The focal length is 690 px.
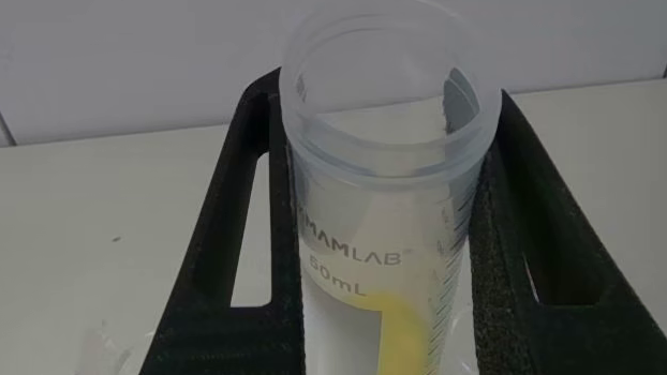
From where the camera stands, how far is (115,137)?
0.420 meters

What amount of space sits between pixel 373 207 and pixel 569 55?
13.59 inches

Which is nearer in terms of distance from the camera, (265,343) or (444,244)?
(265,343)

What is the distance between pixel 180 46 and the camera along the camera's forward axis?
379 mm

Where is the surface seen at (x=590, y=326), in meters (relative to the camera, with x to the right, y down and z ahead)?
(0.027, 0.015, 0.076)

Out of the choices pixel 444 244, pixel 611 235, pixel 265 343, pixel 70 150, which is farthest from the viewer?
pixel 70 150

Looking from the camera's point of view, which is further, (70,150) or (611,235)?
(70,150)

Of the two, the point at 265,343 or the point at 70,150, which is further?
the point at 70,150

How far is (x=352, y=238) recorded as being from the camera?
0.356 ft

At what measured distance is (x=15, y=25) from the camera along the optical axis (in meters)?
0.358

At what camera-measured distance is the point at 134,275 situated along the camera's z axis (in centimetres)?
35.4

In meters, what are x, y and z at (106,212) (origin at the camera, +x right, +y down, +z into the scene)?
(-0.125, 0.013, 0.381)

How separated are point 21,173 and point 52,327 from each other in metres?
0.113

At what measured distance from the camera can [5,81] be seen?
15.13 inches

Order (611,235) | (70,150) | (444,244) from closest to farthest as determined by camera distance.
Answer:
(444,244) < (611,235) < (70,150)

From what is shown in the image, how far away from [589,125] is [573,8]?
0.070 metres

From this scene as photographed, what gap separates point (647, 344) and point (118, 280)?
0.314 meters

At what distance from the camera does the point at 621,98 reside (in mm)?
419

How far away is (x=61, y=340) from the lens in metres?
0.332

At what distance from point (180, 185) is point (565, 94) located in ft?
0.779

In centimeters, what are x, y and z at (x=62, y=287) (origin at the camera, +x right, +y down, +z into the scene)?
(-13.6, 5.0, 35.1)

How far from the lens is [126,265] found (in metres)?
0.358

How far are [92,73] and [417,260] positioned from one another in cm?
32.2
